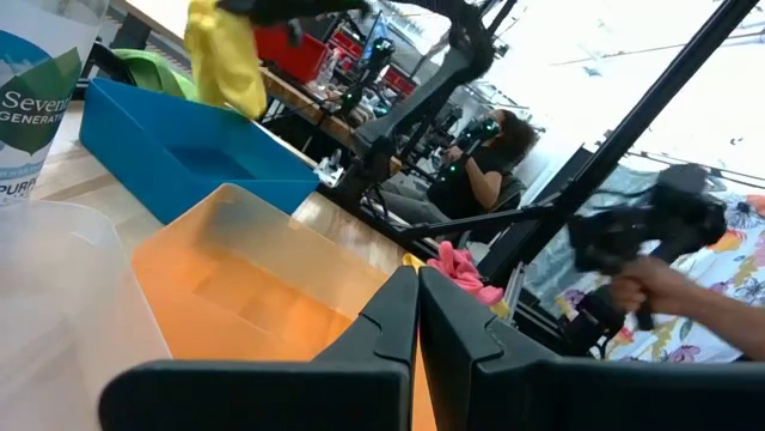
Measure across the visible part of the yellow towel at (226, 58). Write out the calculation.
Actual span ≈ 9.3 cm
Edge pixels: (193, 65), (256, 52)
Span in the image = √((256 − 193)² + (65 − 52)²) = 64 px
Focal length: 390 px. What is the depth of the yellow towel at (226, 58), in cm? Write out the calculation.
Depth = focal length × actual span / span in the image = 390 × 9.3 / 64 = 56.7 cm
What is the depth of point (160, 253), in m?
0.286
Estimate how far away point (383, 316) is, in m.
0.073
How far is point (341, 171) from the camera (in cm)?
86.8
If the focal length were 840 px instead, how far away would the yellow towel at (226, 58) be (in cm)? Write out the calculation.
Depth = focal length × actual span / span in the image = 840 × 9.3 / 64 = 122.1 cm
